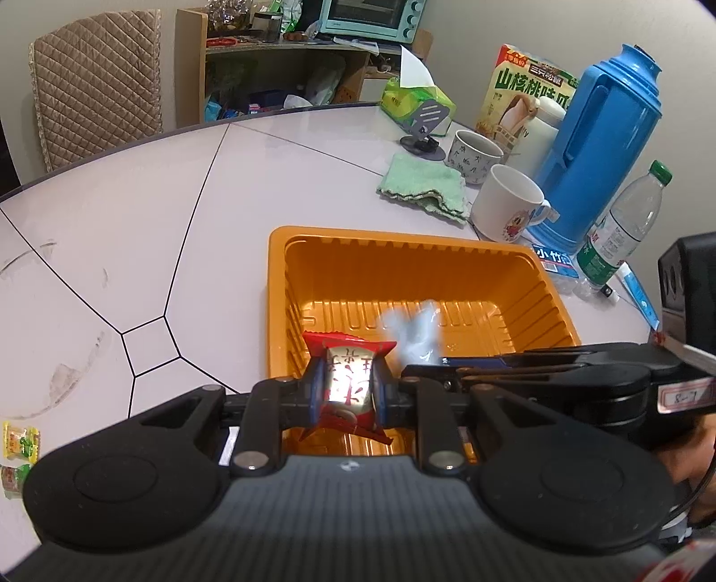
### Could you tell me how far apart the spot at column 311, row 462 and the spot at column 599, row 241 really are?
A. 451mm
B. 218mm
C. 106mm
A. 451mm

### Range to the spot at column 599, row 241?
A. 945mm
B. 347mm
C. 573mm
B. 347mm

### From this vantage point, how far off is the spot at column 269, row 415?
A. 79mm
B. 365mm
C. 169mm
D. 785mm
A. 79mm

